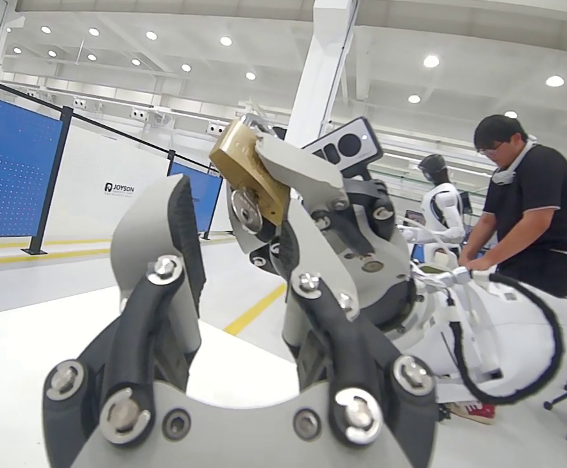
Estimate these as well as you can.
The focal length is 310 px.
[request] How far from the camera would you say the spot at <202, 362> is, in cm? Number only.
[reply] 52.4
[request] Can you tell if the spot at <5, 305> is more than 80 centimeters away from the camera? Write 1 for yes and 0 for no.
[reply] 1
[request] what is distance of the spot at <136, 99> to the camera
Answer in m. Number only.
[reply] 5.971
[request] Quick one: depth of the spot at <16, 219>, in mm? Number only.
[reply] 1974
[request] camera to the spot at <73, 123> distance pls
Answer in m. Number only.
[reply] 2.220
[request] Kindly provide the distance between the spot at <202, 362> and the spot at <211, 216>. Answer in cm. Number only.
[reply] 420.5
